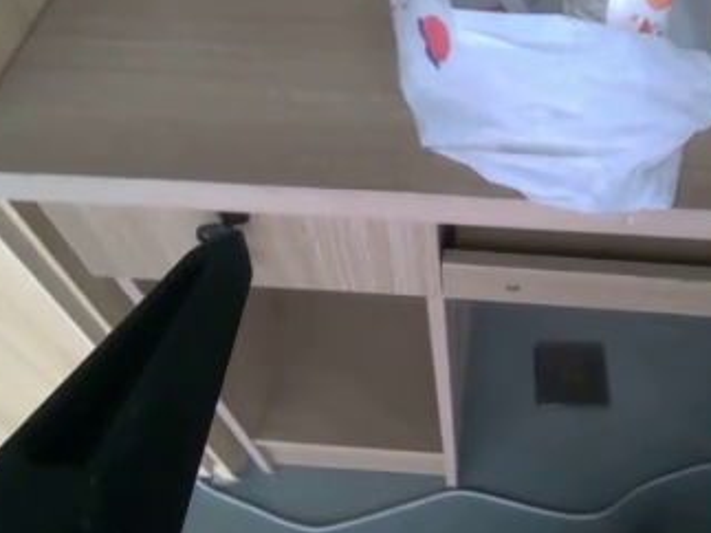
Operator: How far away from the viewer does the surface at (650,84) sit? I need it in millimeters.
Robot: around 391 millimeters
Operator: Need depth of the surface at (412,148) from the camera. I need it in millimeters.
Robot: around 480 millimeters
Operator: Could you check if the surface at (707,93) is closer to the camera than 200 millimeters? Return a boolean.
Robot: false
